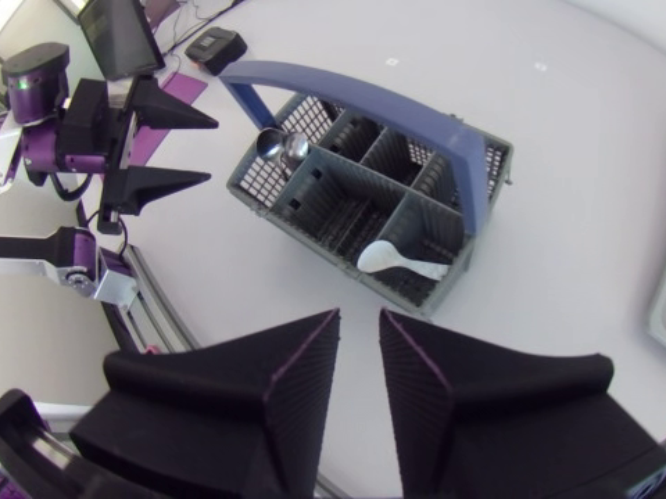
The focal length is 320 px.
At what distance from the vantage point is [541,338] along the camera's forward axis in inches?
10.08

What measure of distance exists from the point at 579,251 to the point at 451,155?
0.822ft

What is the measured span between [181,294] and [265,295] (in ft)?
0.512

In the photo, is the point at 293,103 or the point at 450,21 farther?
the point at 450,21

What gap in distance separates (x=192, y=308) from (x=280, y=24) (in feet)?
2.044

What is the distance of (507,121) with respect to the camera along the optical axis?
332 mm

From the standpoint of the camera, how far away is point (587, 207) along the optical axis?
26.9 centimetres

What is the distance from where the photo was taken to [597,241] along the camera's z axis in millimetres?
255

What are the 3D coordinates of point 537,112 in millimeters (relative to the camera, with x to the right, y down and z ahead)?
(264, -178, 320)

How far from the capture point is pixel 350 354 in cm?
32.4

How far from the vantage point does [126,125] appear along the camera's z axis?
0.739ft

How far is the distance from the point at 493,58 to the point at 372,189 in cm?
32.2

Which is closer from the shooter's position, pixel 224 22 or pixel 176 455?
pixel 176 455

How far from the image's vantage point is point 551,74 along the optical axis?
1.067 ft

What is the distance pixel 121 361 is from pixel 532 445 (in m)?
0.061

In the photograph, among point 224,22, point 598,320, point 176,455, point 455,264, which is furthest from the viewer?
point 224,22

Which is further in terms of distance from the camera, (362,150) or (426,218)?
(362,150)

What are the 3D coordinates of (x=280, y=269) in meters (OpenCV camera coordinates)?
(-0.064, 0.025, 0.384)

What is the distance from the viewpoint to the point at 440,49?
403 millimetres

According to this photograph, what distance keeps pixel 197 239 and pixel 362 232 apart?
270mm

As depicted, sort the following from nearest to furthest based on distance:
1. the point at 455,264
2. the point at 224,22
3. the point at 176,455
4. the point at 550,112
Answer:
the point at 176,455
the point at 455,264
the point at 550,112
the point at 224,22

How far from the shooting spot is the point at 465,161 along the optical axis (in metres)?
0.127

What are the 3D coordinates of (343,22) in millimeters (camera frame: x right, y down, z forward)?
(10, -444, 504)
